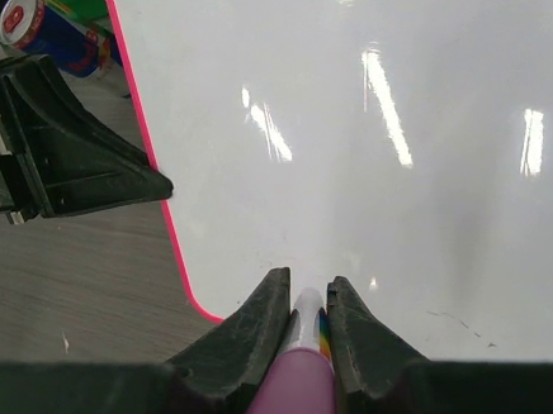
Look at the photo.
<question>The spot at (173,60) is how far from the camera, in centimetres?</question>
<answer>29.9 centimetres</answer>
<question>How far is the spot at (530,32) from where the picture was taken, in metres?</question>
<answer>0.206 metres</answer>
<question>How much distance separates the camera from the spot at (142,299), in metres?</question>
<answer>0.483 metres</answer>
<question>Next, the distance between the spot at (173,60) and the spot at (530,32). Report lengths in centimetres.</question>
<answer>19.3 centimetres</answer>
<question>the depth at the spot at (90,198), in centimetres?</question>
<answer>34.4 centimetres</answer>
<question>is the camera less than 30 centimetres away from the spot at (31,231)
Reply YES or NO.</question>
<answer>NO</answer>
